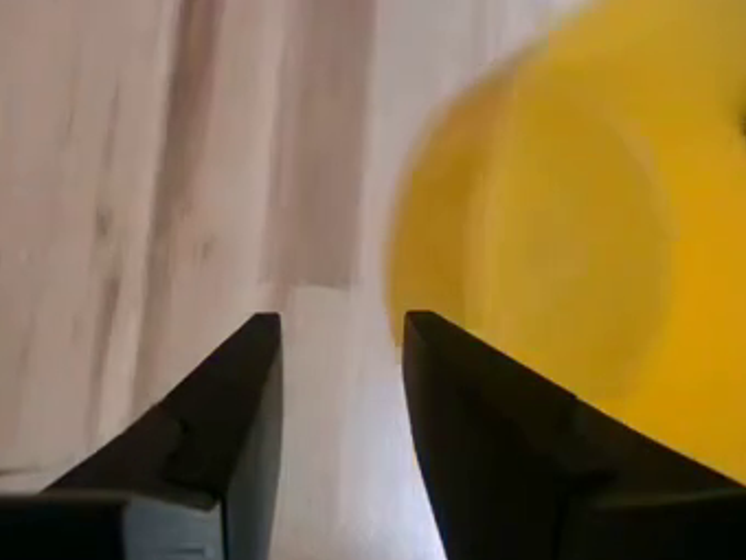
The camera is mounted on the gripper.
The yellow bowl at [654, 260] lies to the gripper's right.
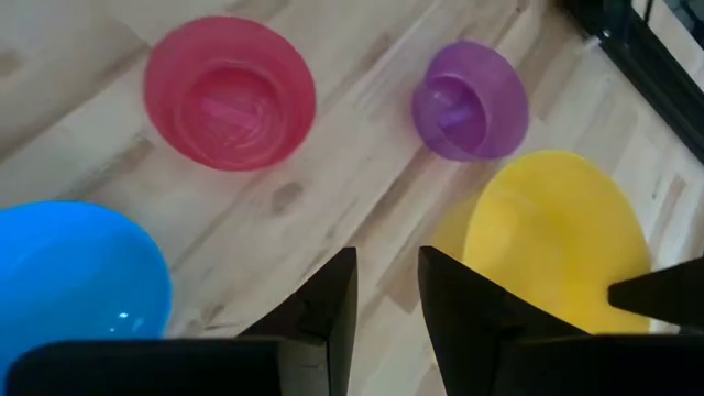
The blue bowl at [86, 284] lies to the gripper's left.
